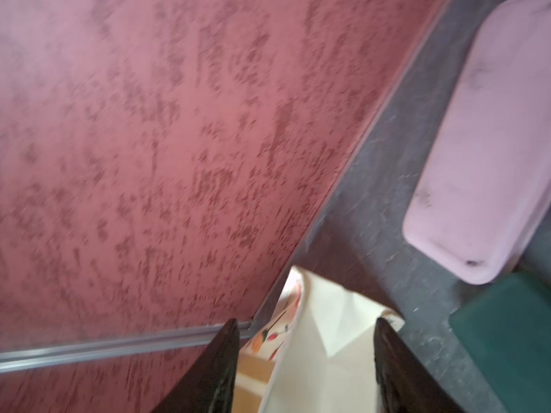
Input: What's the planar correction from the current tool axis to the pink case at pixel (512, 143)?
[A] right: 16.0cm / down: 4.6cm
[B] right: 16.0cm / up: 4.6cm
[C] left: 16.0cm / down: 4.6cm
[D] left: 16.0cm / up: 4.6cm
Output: B
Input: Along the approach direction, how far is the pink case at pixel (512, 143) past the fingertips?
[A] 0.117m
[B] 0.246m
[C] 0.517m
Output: A
